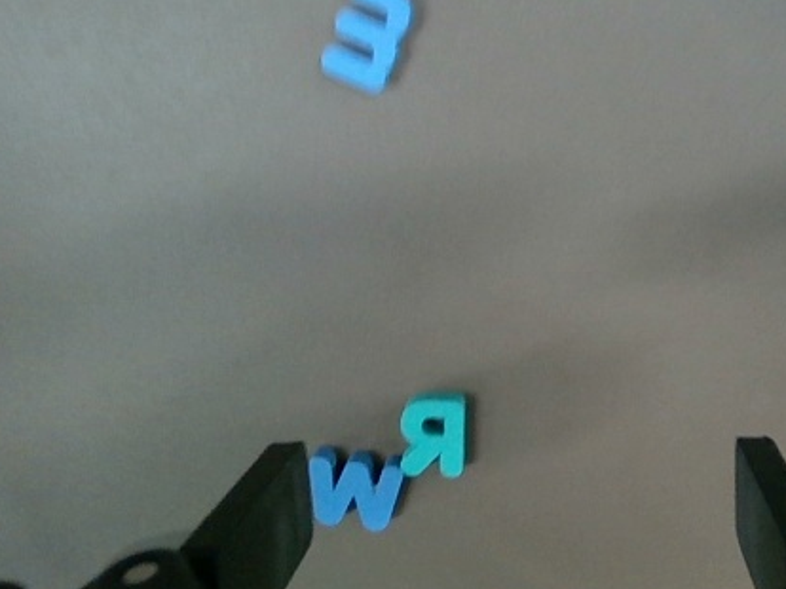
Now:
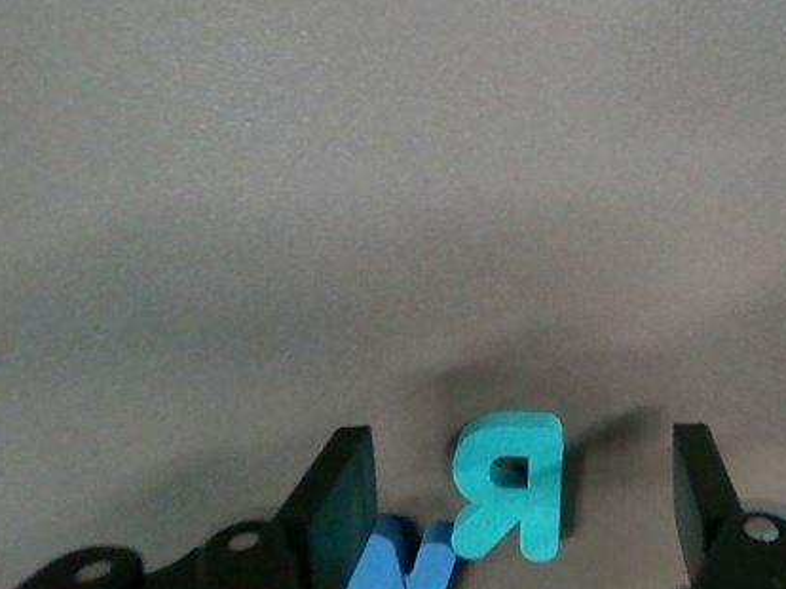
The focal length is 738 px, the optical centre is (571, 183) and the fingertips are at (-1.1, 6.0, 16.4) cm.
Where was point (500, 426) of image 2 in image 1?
[426, 400]
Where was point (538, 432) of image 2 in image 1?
[449, 403]
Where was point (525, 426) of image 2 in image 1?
[441, 399]
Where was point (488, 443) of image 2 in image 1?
[420, 410]
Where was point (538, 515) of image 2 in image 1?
[451, 450]
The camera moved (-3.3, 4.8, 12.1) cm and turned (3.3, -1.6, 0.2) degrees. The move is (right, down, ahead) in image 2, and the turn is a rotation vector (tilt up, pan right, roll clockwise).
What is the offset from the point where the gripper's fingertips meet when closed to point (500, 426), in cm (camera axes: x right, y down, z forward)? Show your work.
In image 1: (426, 400)
Lens distortion: small
Without the rotation = (426, 400) rotated by (-3.3, 1.6, -0.2) degrees = (446, 446)
Disparity in x = 446 − 500 = -54 px
Pixels from centre = 446 − 571 = -125 px
Depth = (focal length × move right − pixels from centre × move ahead) ÷ disparity = (738 × (-3.3) − (-125) × 12.1) ÷ (-54) = (-2435.4 − (-1512.5)) ÷ (-54) = -922.9 ÷ (-54) = 17.1 cm
Right of the camera = (x − centre x) × depth ÷ focal length = (500 − 571) × 17.1 ÷ 738 = -1.6 cm
Down from the camera = (y − centre y) × depth ÷ focal length = (426 − 183) × 17.1 ÷ 738 = 5.6 cm
Offset = (right, down, depth) − fingertips = (-1.6, 5.6, 17.1) − (-1.1, 6.0, 16.4) = (-0.5, -0.4, 0.7) cm
Between the fingers? maybe
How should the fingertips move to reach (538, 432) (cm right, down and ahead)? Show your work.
In image 1: (449, 403)
Lens distortion: small
Without the rotation = (449, 403) rotated by (-3.3, 1.6, -0.2) degrees = (469, 449)
Disparity in x = 469 − 538 = -69 px
Pixels from centre = 469 − 571 = -102 px
Depth = (focal length × move right − pixels from centre × move ahead) ÷ disparity = (738 × (-3.3) − (-102) × 12.1) ÷ (-69) = (-2435.4 − (-1234.2)) ÷ (-69) = -1201.2 ÷ (-69) = 17.4 cm
Right of the camera = (x − centre x) × depth ÷ focal length = (538 − 571) × 17.4 ÷ 738 = -0.8 cm
Down from the camera = (y − centre y) × depth ÷ focal length = (432 − 183) × 17.4 ÷ 738 = 5.9 cm
Offset = (right, down, depth) − fingertips = (-0.8, 5.9, 17.4) − (-1.1, 6.0, 16.4) = (0.3, -0.1, 1.0) cm
Between the fingers? maybe
